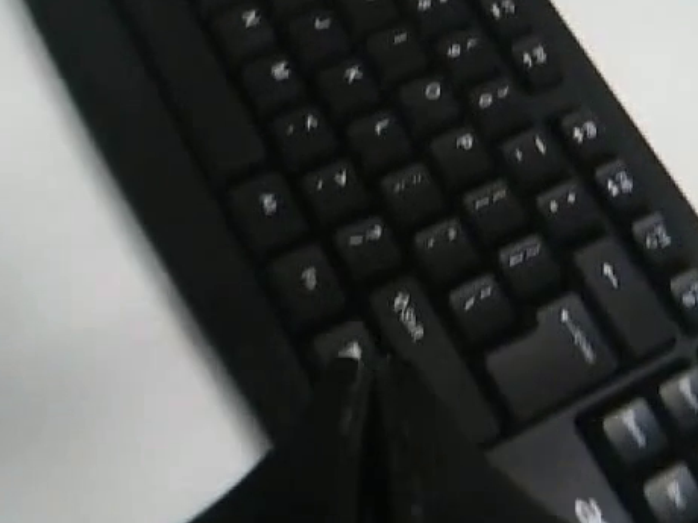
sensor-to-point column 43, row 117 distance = 0.217 m
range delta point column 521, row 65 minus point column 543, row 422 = 0.031 m
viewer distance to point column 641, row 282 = 0.208 m
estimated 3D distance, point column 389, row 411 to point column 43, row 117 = 0.164 m
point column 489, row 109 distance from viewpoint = 0.218 m
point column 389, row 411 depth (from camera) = 0.096 m
